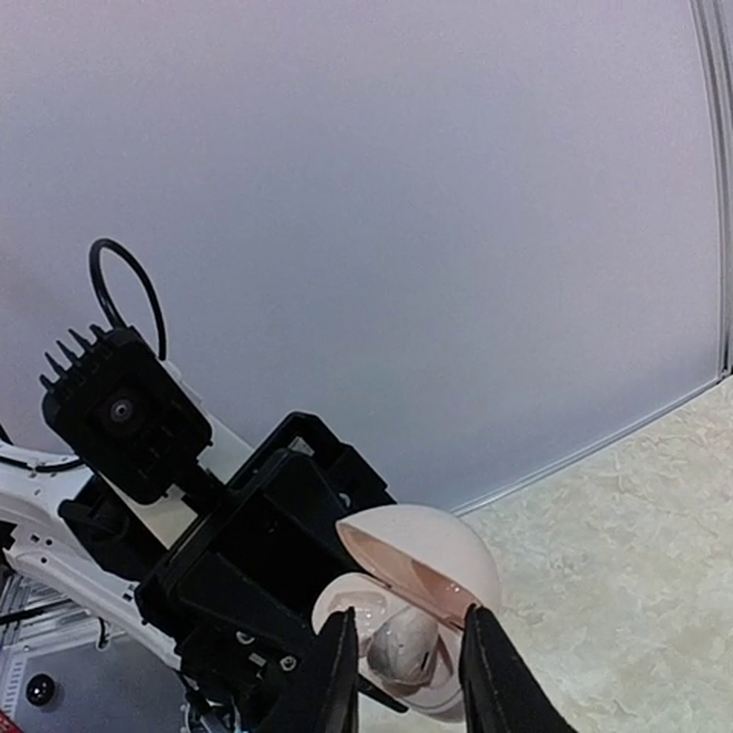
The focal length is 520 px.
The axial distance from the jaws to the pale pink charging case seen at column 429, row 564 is 9mm.
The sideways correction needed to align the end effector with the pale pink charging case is 4mm to the right.
